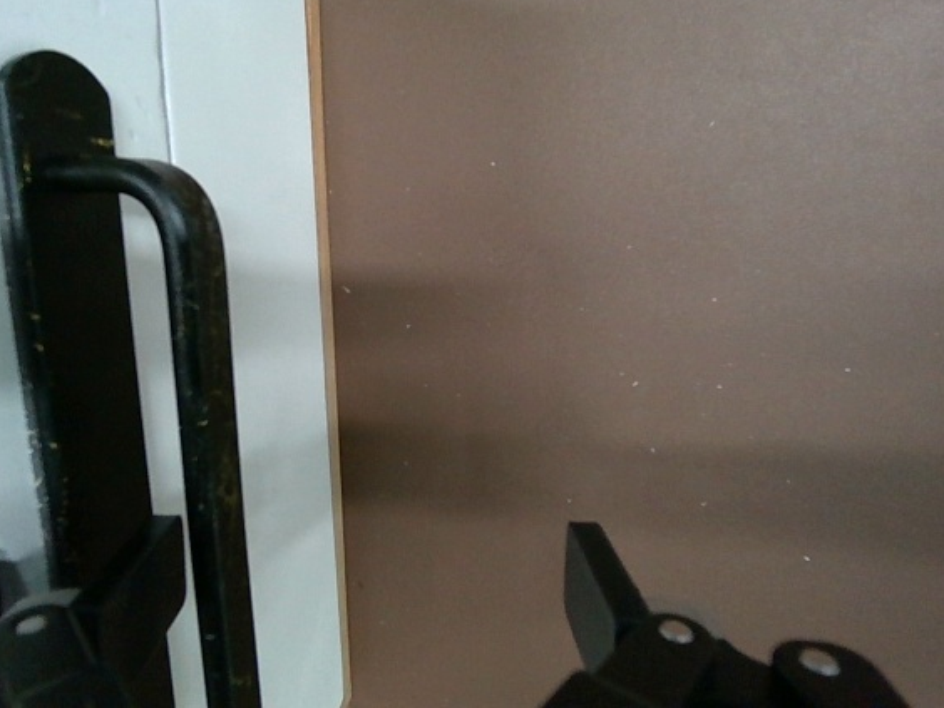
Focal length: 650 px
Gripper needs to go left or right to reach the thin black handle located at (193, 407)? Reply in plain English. From what I can see, left.
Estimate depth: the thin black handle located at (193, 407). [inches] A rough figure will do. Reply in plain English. It's 5 inches away.
